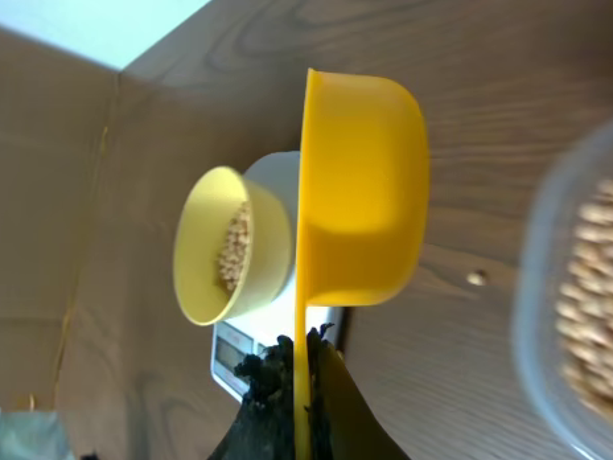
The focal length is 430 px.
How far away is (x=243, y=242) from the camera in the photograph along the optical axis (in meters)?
0.344

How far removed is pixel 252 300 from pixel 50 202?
0.832m

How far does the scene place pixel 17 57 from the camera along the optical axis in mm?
864

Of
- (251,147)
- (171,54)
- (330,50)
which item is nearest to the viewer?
(330,50)

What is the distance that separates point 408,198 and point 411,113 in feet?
0.078

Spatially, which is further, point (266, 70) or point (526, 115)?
point (266, 70)

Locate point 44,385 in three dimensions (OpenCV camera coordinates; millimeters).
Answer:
(-605, 358, 960)

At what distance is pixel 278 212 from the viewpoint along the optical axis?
12.24 inches

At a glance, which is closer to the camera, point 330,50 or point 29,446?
point 330,50

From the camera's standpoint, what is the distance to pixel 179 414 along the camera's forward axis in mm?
489

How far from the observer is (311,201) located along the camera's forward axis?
3.86 inches

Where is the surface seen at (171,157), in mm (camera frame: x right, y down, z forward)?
(-206, -109, 641)

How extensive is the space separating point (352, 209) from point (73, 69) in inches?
41.28

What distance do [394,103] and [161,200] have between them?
0.584m

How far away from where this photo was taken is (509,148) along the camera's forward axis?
24.3cm

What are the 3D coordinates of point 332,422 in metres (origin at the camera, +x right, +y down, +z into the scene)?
(0.004, 0.028, 0.064)

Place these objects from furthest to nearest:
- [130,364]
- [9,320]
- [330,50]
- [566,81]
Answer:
1. [9,320]
2. [130,364]
3. [330,50]
4. [566,81]

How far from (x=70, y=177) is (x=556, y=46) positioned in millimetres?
978

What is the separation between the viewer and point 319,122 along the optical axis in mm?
102

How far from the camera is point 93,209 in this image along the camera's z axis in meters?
0.965

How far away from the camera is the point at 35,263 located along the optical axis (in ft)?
3.020

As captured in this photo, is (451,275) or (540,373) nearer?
(540,373)

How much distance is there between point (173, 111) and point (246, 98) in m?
0.227
